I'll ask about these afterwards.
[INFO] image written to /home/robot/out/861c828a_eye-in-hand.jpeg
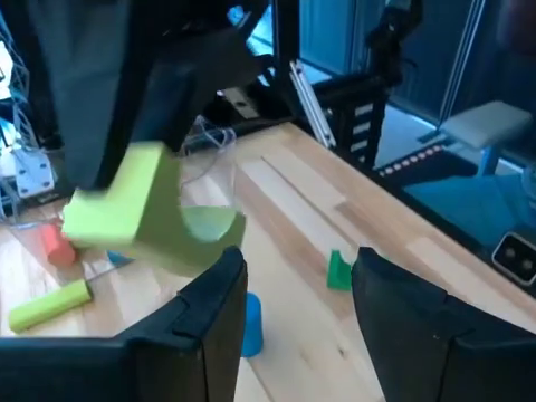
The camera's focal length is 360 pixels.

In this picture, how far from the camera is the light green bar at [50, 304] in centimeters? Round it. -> 36 centimeters
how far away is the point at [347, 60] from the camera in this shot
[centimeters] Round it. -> 243 centimeters
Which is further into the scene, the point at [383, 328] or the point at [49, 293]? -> The point at [49, 293]
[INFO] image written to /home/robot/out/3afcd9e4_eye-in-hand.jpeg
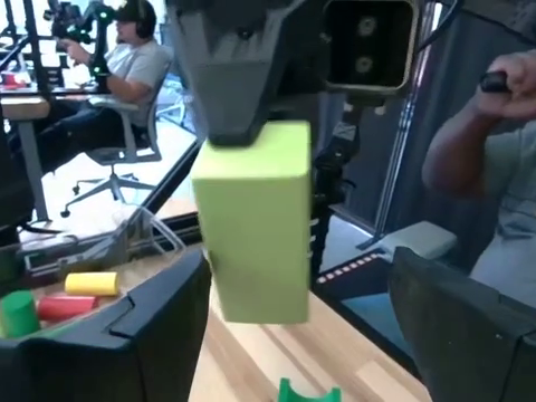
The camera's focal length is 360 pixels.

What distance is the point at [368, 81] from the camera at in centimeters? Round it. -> 18 centimeters
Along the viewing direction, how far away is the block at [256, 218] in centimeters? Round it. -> 10 centimeters
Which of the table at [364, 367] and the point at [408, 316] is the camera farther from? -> The table at [364, 367]
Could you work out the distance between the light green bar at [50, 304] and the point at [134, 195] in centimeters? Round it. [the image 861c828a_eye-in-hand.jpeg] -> 34 centimeters
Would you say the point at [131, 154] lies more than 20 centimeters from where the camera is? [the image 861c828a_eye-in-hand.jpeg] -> No
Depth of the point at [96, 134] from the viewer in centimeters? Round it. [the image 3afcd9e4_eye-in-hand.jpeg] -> 210 centimeters
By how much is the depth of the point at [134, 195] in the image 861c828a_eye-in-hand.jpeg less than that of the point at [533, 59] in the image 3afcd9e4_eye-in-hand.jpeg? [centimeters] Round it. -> 26 centimeters
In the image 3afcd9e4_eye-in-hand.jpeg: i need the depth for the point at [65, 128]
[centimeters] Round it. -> 200 centimeters
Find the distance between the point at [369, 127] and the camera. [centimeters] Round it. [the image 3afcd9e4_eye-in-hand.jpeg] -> 213 centimeters
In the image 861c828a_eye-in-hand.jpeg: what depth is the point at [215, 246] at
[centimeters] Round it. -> 13 centimeters
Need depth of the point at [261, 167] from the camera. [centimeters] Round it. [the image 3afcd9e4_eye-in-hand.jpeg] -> 9 centimeters
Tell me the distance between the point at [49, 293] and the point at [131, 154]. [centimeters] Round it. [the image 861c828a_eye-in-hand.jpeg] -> 36 centimeters
